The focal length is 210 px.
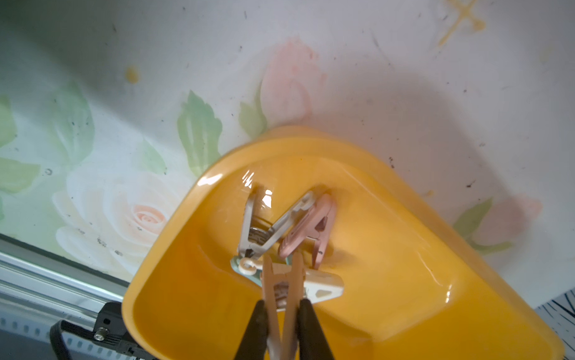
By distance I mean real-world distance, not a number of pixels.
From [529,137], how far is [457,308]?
13.3 centimetres

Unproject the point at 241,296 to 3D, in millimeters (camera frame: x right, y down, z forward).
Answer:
(-40, 93, 177)

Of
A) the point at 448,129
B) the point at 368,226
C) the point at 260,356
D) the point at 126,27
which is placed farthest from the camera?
the point at 368,226

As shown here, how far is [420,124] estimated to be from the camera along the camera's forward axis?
0.439 feet

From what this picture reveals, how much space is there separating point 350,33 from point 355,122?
44 mm

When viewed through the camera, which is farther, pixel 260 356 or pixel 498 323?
pixel 498 323

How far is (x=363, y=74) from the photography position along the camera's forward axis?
0.122m

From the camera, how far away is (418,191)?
0.501 feet

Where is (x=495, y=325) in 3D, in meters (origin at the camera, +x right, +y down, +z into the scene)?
(0.151, 0.098, 0.153)

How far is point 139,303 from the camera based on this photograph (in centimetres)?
11.0

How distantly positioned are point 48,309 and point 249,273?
24.1 centimetres

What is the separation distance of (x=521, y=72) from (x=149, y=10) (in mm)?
202

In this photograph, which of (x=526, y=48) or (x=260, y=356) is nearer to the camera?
(x=260, y=356)

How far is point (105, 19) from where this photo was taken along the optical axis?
0.362ft

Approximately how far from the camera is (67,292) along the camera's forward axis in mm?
200

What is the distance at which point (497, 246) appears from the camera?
0.174 metres

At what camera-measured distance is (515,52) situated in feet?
0.386

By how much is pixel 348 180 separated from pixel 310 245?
56 millimetres

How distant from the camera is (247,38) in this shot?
0.377ft

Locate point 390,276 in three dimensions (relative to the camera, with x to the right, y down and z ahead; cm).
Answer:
(8.9, 7.8, 18.2)

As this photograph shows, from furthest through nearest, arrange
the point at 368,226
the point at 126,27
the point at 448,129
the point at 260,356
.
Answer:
the point at 368,226 → the point at 448,129 → the point at 126,27 → the point at 260,356

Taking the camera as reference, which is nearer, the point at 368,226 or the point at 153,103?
the point at 153,103

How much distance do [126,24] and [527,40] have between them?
20.9cm
